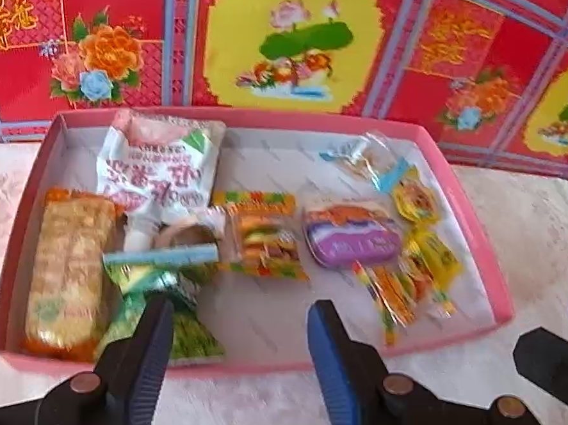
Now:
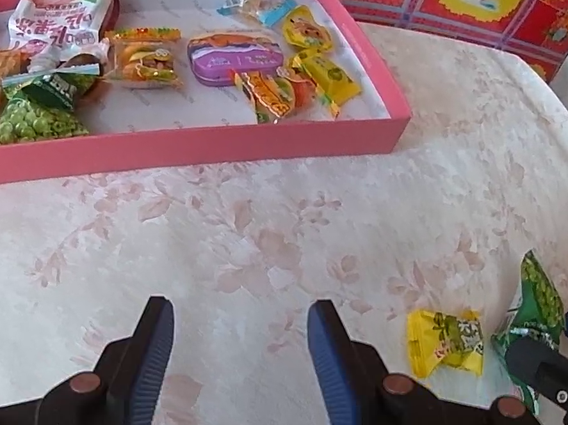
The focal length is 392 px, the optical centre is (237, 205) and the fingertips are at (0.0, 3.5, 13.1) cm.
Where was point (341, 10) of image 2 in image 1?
[444, 166]
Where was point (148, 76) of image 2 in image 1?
[274, 269]
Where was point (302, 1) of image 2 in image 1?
[411, 159]
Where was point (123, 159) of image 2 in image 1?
[252, 370]
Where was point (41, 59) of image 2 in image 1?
[141, 221]
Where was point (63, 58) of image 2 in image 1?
[166, 219]
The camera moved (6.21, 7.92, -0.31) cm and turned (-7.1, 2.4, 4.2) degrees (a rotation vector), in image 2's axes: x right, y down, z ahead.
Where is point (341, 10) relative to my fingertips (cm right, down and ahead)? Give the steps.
Same point in image 1: (444, 166)
Lens distortion: too large to triangulate
Depth by eye ≈ 25.8 cm
Right of the camera ≈ 7.8 cm
Down from the camera ≈ -14.5 cm
From the fingertips = (right, down, depth) - fingertips = (7.8, -14.5, 25.8) - (0.0, 3.5, 13.1) = (7.8, -18.0, 12.7) cm
If I closed now, would that point be between the fingertips? no
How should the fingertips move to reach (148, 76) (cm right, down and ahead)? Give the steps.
Same point in image 1: (274, 269)
Lens distortion: small
Corrected for the turn = (274, 269) rotated by (7.1, -2.4, -4.2) degrees = (260, 218)
Parallax in y = 218 - 76 = 142 px
Pixels from centre = 218 - 205 = 13 px
Depth = (focal length * move down - pixels from centre * move ahead) / parallax = (392 * 7.92 - 13 * (-0.31)) / 142 = (3104.64 - (-4.03)) / 142 = 3108.67 / 142 = 21.9 cm
Right of the camera ≈ -5.2 cm
Down from the camera ≈ -7.6 cm
From the fingertips = (right, down, depth) - fingertips = (-5.2, -7.6, 21.9) - (0.0, 3.5, 13.1) = (-5.2, -11.1, 8.8) cm
If I closed now, would that point be between the fingertips? no
